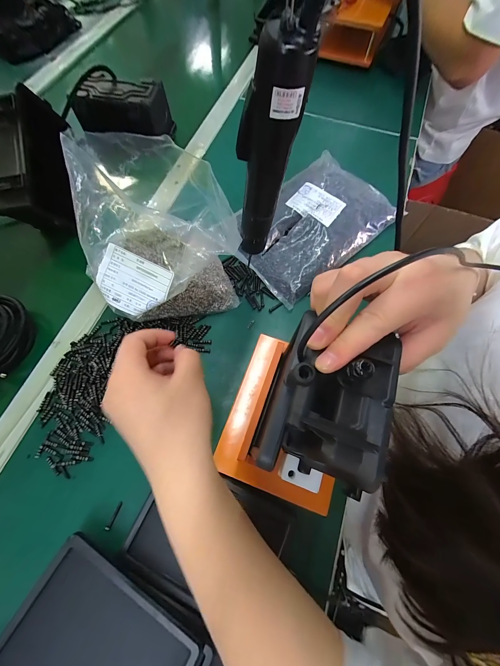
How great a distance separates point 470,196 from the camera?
1041 millimetres

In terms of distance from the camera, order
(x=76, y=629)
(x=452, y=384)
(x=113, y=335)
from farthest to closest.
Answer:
(x=113, y=335), (x=76, y=629), (x=452, y=384)

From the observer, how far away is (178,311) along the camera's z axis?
363mm

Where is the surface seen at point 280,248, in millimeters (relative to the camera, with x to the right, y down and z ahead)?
(49, -136, 421)

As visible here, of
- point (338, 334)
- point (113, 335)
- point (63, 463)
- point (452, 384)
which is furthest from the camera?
point (113, 335)

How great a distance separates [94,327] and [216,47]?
1.878 m

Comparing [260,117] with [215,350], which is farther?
[215,350]

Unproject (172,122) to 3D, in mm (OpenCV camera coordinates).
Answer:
(-165, -448, 557)

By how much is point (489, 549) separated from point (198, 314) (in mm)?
348

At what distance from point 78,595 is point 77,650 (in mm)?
37

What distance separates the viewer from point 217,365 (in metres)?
0.364

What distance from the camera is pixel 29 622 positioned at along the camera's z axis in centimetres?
24.2

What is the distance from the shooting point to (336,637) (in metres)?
0.201

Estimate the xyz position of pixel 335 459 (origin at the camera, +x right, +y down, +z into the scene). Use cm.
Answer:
(4.9, 7.2, 15.0)

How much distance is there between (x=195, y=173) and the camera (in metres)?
0.340

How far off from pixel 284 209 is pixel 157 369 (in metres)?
0.336

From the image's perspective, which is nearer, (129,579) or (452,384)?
(452,384)

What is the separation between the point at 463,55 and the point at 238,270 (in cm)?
56.3

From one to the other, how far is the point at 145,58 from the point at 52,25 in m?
0.889

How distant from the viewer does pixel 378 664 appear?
194mm

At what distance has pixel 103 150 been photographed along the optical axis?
30.0cm

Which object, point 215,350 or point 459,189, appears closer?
point 215,350

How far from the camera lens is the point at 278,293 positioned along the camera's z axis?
40.0 cm
